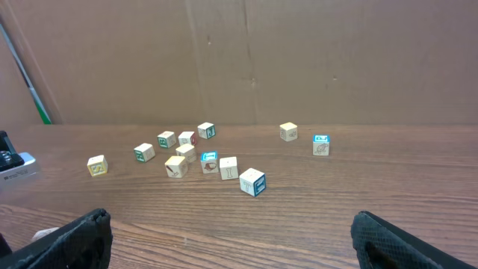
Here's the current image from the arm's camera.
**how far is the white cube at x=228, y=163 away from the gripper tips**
about 343 millimeters

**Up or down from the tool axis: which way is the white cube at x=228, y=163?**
down

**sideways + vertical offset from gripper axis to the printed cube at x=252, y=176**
24 millimeters to the right, then 154 millimeters down

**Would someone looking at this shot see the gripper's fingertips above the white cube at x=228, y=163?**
no

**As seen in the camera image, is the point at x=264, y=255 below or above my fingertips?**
below

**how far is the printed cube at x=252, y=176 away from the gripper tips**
about 299 millimeters

